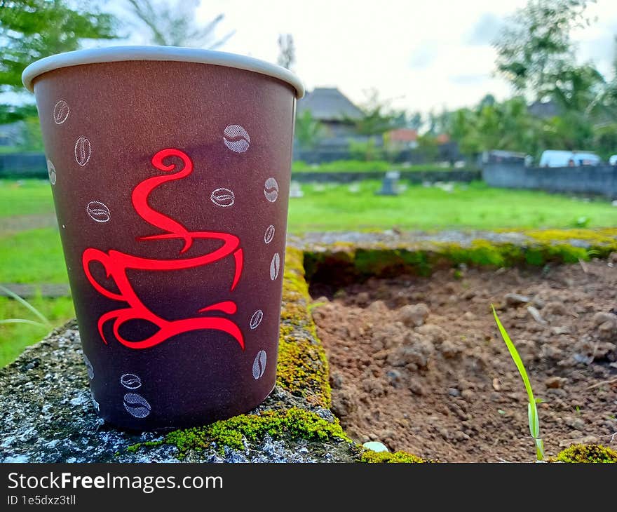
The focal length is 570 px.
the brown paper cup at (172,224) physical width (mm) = 62
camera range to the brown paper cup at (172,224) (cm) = 15
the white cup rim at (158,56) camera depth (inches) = 6
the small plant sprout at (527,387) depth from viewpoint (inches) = 6
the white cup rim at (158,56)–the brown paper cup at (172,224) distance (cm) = 4
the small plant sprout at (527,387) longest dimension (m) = 0.05
